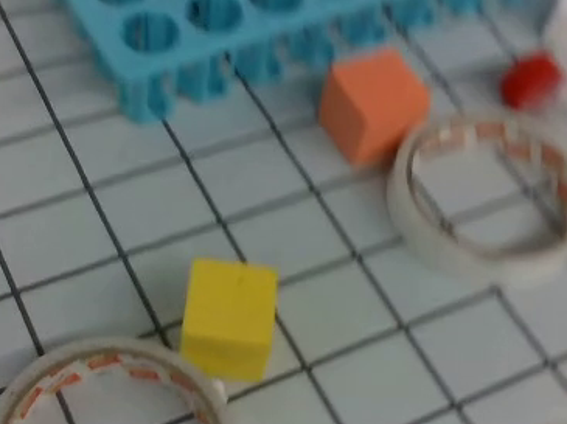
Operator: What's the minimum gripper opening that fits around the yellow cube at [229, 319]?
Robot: 33 mm.
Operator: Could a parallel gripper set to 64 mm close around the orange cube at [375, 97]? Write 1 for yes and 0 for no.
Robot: 1
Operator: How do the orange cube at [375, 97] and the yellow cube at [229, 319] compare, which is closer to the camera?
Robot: The yellow cube.
